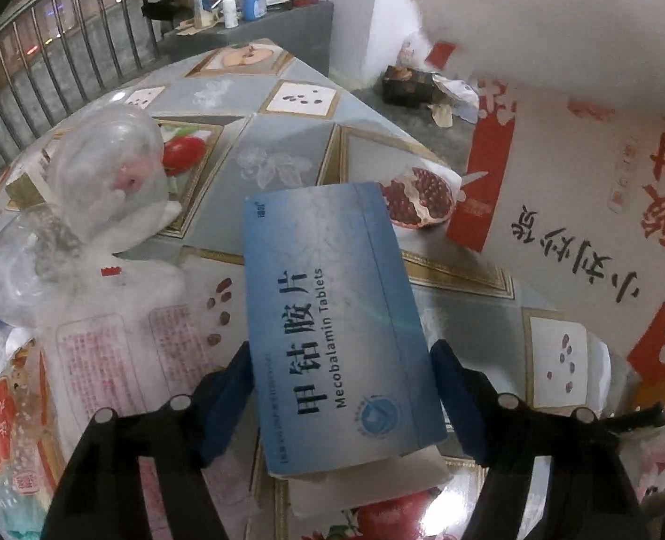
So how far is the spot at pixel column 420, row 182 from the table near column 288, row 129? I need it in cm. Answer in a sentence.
Taking depth into account, the spot at pixel column 420, row 182 and the table near column 288, row 129 are 11.2 cm apart.
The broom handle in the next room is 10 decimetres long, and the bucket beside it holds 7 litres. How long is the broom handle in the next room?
10 decimetres
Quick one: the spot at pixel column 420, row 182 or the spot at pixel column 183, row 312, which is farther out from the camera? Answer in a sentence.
Of the spot at pixel column 183, row 312 and the spot at pixel column 420, row 182, the more remote from the camera is the spot at pixel column 420, row 182.
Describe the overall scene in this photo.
A gripper with two dark jaws is at a box above a table covered with a fruit-patterned cloth. Clear plastic packaging lies on the left, and a large printed bag or package with red and black writing is on the right. Metal railings can be seen at the upper left.
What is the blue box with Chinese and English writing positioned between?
It is between the two dark jaws of the gripper.
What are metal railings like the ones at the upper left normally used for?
They are normally used as a barrier to keep people from falling or passing through.
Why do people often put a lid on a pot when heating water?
A lid keeps heat in, so the water boils sooner.
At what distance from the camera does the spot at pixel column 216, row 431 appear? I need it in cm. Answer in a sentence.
From the viewpoint of this photo, the spot at pixel column 216, row 431 is 7.3 cm away.
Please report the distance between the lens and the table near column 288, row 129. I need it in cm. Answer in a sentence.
The z-distance from the camera to the table near column 288, row 129 is 21.2 cm.
